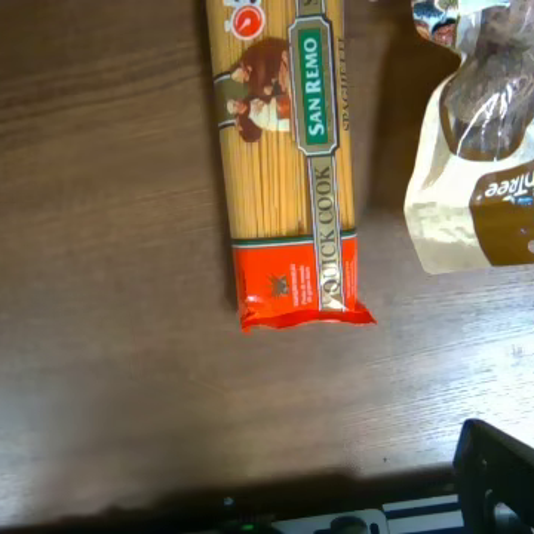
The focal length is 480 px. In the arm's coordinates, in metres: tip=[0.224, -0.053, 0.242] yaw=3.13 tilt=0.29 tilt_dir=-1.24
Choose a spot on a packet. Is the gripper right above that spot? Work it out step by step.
Packet: pixel (531, 184)
Going straight down, the gripper lands at: (255, 266)
Error right in the picture ≈ 0.170 m
Error up in the picture ≈ 0.053 m
Picture right, in the arm's axes = (cos(yaw), sin(yaw)) = (cos(3.13), sin(3.13)) = (-1.000, 0.012)
Picture up, in the arm's axes = (-sin(yaw), cos(yaw)) = (-0.012, -1.000)
Move = error right × picture right + error up × picture up = 0.170 × (-1.000, 0.012) + 0.053 × (-0.012, -1.000) = (-0.171, -0.051) m
Target = tip + move = (0.224, -0.053) + (-0.171, -0.051) = (0.053, -0.104) m
Distance to move = √((-0.171)² + (-0.051)²) = 0.178 m
Lined up (within 0.02 m)? 0.178 ≥ 0.02, so no
